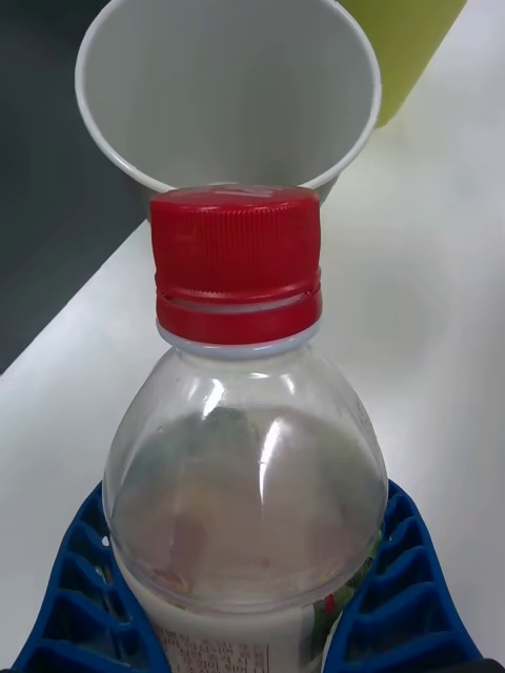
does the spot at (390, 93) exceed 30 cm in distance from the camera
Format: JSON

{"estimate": true}

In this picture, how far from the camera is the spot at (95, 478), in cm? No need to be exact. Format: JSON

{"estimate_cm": 42}

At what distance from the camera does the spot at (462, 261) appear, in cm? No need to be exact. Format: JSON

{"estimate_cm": 51}

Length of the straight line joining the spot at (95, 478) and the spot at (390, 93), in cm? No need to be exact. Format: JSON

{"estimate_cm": 55}

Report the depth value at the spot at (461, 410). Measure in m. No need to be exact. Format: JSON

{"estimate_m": 0.46}

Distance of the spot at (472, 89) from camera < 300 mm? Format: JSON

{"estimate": false}

